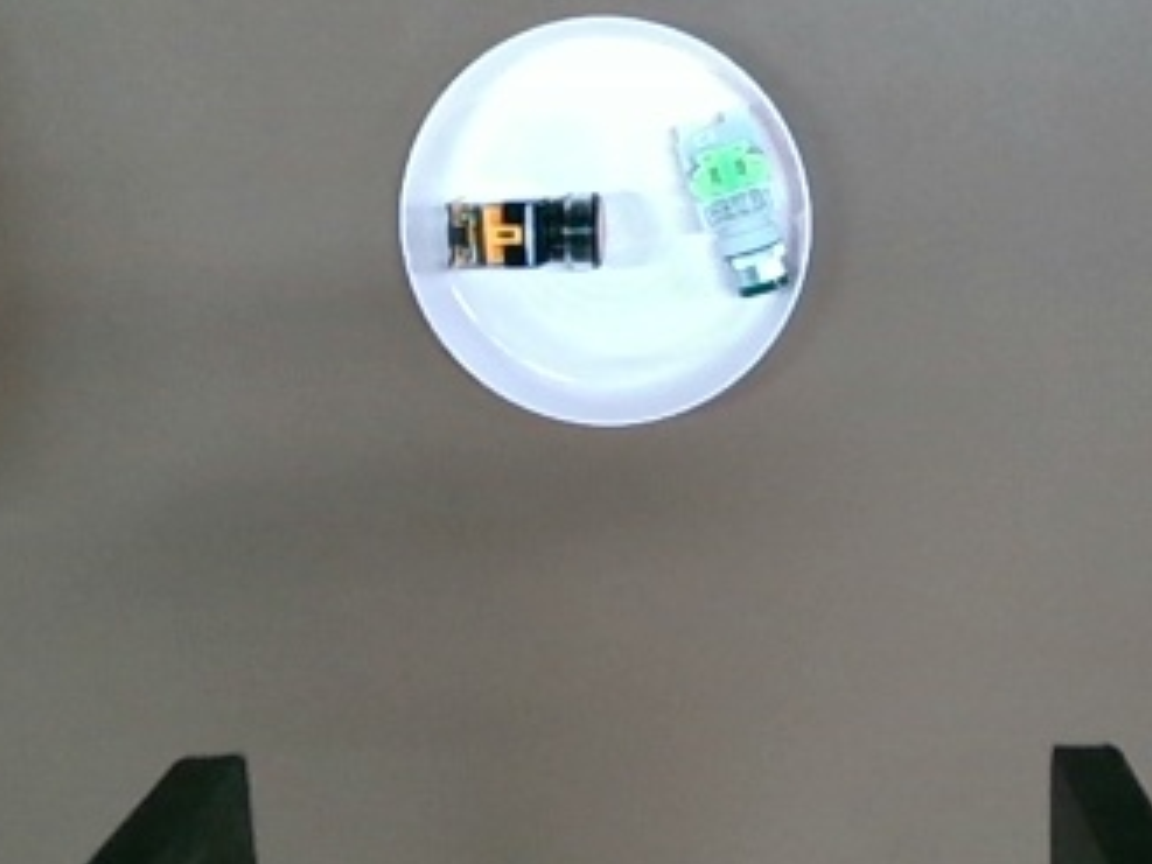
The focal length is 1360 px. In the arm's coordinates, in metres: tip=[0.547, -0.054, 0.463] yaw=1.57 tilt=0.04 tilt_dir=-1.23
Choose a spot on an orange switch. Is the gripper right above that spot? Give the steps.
Orange switch: at (523, 236)
Where the gripper would land: (744, 288)
Error right in the image ≈ -0.095 m
Error up in the image ≈ 0.025 m
Image right, in the arm's axes = (cos(yaw), sin(yaw)) = (cos(1.57), sin(1.57)) = (0.001, 1.000)
Image up, in the arm's axes = (-sin(yaw), cos(yaw)) = (-1.000, 0.001)
Move = error right × image right + error up × image up = -0.095 × (0.001, 1.000) + 0.025 × (-1.000, 0.001) = (-0.025, -0.095) m
Target = tip + move = (0.547, -0.054) + (-0.025, -0.095) = (0.522, -0.149) m
Distance to move = √((-0.025)² + (-0.095)²) = 0.098 m
Lined up (within 0.02 m)? 0.098 ≥ 0.02, so no
